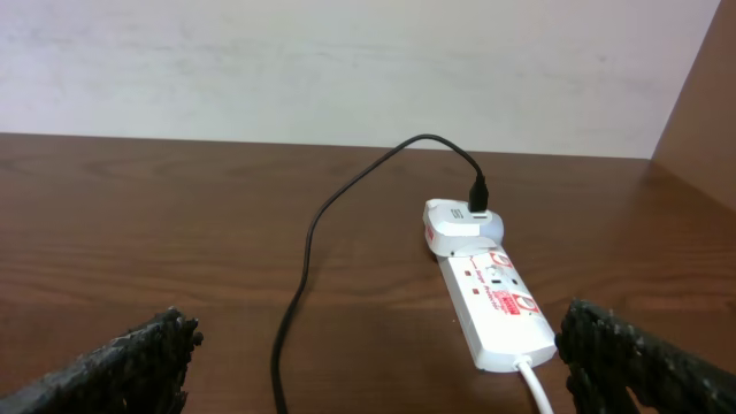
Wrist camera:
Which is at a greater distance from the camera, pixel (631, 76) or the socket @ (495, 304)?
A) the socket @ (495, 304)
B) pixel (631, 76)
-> B) pixel (631, 76)
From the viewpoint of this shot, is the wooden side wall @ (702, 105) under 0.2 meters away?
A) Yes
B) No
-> B) No
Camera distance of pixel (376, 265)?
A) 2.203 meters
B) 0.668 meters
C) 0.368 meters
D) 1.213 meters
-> C) 0.368 meters
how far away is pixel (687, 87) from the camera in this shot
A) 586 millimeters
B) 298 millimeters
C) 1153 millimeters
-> A) 586 millimeters
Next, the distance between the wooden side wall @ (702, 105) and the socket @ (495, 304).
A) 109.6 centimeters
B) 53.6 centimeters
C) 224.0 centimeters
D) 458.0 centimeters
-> B) 53.6 centimeters
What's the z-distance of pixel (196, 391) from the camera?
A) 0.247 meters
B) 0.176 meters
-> A) 0.247 meters
